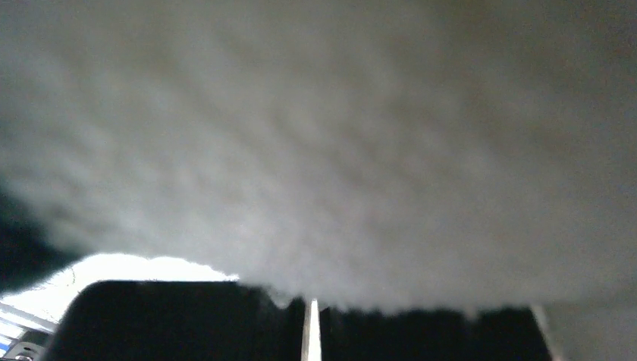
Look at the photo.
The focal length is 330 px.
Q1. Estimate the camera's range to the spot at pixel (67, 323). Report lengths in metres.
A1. That's 0.031 m.

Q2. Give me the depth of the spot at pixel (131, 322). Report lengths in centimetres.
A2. Approximately 3.1 cm.

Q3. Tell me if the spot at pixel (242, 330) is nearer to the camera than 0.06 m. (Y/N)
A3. Y

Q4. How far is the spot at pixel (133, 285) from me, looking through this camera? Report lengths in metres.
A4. Close to 0.034 m.

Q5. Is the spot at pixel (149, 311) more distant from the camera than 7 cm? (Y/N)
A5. N

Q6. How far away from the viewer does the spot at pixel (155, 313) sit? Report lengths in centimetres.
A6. Its depth is about 3.2 cm.

